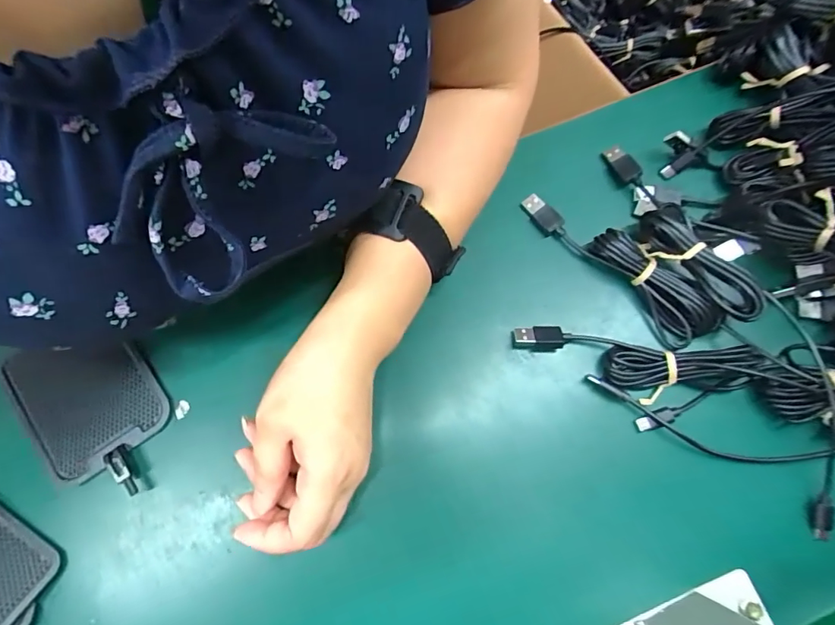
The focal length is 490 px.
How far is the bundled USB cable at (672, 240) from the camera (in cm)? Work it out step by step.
Edge pixels: (601, 155), (759, 314)
Real size ~ 14.8 cm
Size in pixels = sqrt((759 - 601)**2 + (314 - 155)**2) = 224 px
Depth = focal length * real size / size in pixels = 490 * 14.8 / 224 = 32.4 cm
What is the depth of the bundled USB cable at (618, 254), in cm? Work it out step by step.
Edge pixels: (532, 193), (691, 342)
Real size ~ 14.4 cm
Size in pixels = sqrt((691 - 532)**2 + (342 - 193)**2) = 218 px
Depth = focal length * real size / size in pixels = 490 * 14.4 / 218 = 32.4 cm
